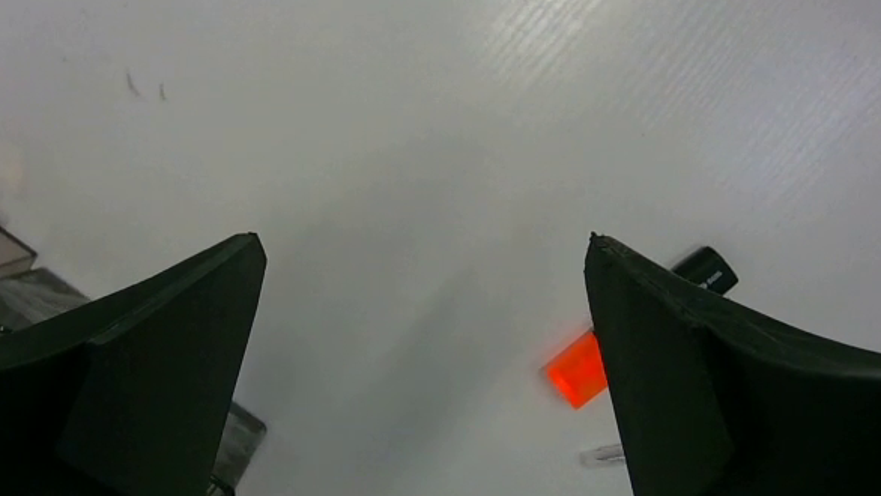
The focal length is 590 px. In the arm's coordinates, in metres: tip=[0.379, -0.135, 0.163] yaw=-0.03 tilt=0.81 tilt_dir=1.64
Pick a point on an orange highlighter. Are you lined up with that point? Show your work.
Orange highlighter: at (579, 367)
Spot straight below the gripper: (458, 193)
Offset right in the image ≈ 0.061 m
Offset up in the image ≈ -0.086 m
Image right, in the arm's axes = (cos(yaw), sin(yaw)) = (cos(-0.03), sin(-0.03)) = (1.000, -0.030)
Image up, in the arm's axes = (-sin(yaw), cos(yaw)) = (0.030, 1.000)
Move = offset right × image right + offset up × image up = 0.061 × (1.000, -0.030) + (-0.086) × (0.030, 1.000) = (0.058, -0.088) m
New position = tip + move = (0.379, -0.135) + (0.058, -0.088) = (0.437, -0.223) m
Distance to move = √(0.058² + (-0.088)²) = 0.105 m
Lined up (within 0.02 m)? 0.105 ≥ 0.02, so no
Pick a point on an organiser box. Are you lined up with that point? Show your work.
Organiser box: at (5, 266)
Spot straight below the gripper: (458, 193)
Offset right in the image ≈ -0.226 m
Offset up in the image ≈ -0.035 m
Image right, in the arm's axes = (cos(yaw), sin(yaw)) = (cos(-0.03), sin(-0.03)) = (1.000, -0.030)
Image up, in the arm's axes = (-sin(yaw), cos(yaw)) = (0.030, 1.000)
Move = offset right × image right + offset up × image up = -0.226 × (1.000, -0.030) + (-0.035) × (0.030, 1.000) = (-0.227, -0.028) m
New position = tip + move = (0.379, -0.135) + (-0.227, -0.028) = (0.152, -0.163) m
Distance to move = √((-0.227)² + (-0.028)²) = 0.229 m
Lined up (within 0.02 m)? 0.229 ≥ 0.02, so no
